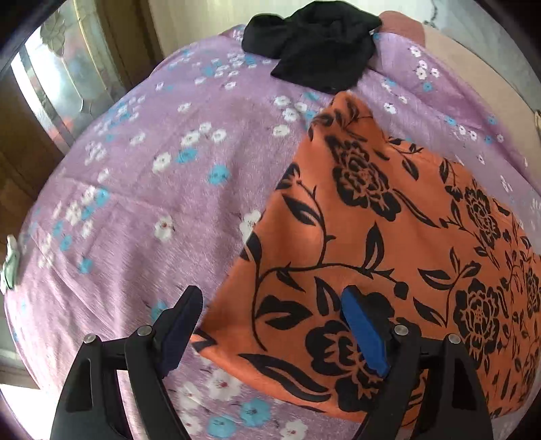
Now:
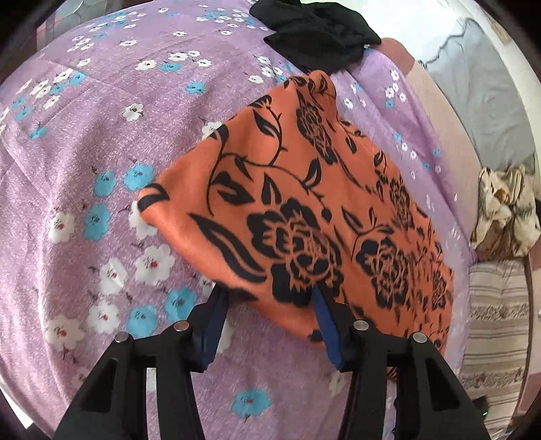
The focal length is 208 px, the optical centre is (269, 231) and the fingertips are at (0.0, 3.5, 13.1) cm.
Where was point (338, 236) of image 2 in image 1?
[421, 306]
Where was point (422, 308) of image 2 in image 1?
[517, 327]
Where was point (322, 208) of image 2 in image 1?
[393, 285]
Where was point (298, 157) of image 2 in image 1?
[349, 239]
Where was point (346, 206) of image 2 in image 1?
[423, 265]
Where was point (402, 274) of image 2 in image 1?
[493, 316]
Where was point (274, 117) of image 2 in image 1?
[309, 195]
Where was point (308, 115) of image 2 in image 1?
[351, 162]
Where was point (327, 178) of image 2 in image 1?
[392, 243]
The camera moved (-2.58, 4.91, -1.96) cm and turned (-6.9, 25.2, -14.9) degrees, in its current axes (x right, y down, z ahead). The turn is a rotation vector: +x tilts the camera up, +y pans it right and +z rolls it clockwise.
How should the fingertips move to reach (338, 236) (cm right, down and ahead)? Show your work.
Same point in image 1: (421, 306)
Lens distortion: too large to triangulate
Depth ≈ 15.3 cm
Right of the camera ≈ 5.3 cm
Down from the camera ≈ 0.3 cm
From the fingertips = (right, down, depth) - fingertips = (5.3, 0.3, 15.3) - (0.0, 3.5, 13.1) = (5.3, -3.2, 2.2) cm
Between the fingers? no
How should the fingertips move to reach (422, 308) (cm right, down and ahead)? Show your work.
Same point in image 1: (517, 327)
Lens distortion: too large to triangulate
Depth ≈ 21.0 cm
Right of the camera ≈ 20.6 cm
Down from the camera ≈ 10.4 cm
From the fingertips = (right, down, depth) - fingertips = (20.6, 10.4, 21.0) - (0.0, 3.5, 13.1) = (20.6, 6.9, 7.9) cm
Between the fingers? no
